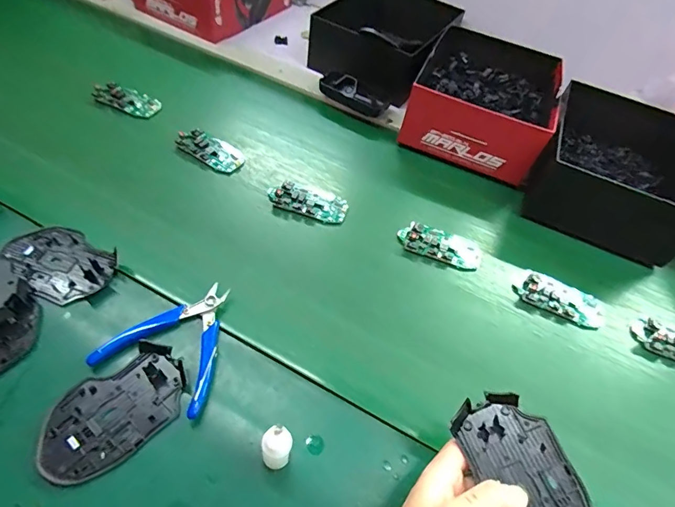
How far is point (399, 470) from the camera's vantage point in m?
0.34

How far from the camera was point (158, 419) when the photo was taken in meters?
0.34

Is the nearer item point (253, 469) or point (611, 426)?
point (253, 469)

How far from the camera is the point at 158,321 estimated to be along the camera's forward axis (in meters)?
0.38

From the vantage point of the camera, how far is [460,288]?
467mm

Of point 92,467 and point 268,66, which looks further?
point 268,66

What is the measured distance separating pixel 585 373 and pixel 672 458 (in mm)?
96

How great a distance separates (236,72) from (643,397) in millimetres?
707

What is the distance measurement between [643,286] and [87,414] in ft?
2.03

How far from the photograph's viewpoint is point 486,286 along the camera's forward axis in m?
0.47

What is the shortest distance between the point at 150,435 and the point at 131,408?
2.9cm

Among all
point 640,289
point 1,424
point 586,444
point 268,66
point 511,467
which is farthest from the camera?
point 268,66

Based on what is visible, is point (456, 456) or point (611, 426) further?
point (611, 426)

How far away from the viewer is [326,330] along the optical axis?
0.45m

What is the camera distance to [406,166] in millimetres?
609

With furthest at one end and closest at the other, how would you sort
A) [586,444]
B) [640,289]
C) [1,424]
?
[640,289], [586,444], [1,424]

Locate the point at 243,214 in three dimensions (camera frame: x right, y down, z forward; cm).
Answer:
(-11.4, -4.7, 49.8)

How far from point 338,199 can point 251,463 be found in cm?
31.4

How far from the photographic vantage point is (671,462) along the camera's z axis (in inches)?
14.93

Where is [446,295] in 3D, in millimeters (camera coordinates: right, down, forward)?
(124, 47, 467)

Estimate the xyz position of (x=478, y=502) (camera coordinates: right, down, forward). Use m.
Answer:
(0.089, 0.156, 0.258)

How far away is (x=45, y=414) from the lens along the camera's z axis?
32.9 cm

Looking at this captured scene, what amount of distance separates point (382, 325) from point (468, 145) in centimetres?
28.2
